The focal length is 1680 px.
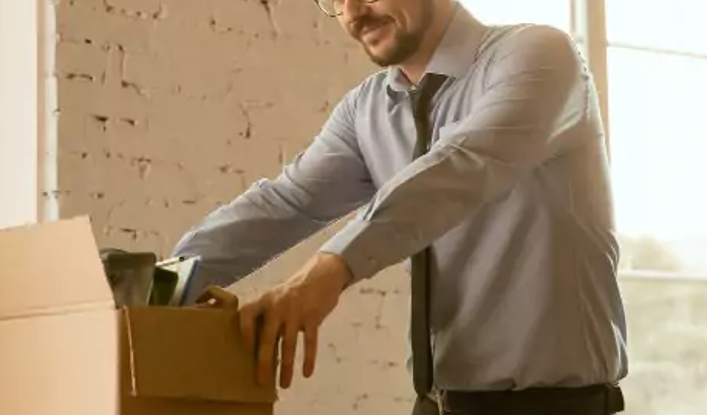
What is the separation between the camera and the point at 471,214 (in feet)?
7.25

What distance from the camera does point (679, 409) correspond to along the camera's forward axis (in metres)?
4.36

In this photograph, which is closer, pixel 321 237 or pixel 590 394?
pixel 590 394

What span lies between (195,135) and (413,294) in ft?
3.48

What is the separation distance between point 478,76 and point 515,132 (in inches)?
9.5

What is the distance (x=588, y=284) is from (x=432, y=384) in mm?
260

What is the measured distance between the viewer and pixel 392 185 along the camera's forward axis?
2046mm

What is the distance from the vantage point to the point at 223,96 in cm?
340

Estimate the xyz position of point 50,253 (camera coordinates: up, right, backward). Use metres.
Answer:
(-0.05, -0.31, -1.68)

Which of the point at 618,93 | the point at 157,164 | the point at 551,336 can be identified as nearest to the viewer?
the point at 551,336

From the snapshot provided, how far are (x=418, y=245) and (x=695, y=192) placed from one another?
256 cm

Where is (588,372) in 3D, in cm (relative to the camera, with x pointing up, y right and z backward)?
(-23, 32, -232)

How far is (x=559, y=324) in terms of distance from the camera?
2.32 meters

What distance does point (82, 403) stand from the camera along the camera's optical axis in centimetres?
166

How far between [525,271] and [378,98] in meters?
0.42

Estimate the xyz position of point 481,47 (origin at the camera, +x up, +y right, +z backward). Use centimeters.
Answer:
(24, 19, -247)

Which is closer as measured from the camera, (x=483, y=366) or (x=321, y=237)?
(x=483, y=366)

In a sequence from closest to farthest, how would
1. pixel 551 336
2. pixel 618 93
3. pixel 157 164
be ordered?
pixel 551 336 < pixel 157 164 < pixel 618 93

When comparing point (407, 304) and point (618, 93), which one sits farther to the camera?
point (618, 93)

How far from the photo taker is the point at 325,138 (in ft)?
8.76

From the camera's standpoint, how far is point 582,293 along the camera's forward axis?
236 centimetres

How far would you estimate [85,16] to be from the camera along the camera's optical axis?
322 cm

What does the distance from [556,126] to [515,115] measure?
12 cm
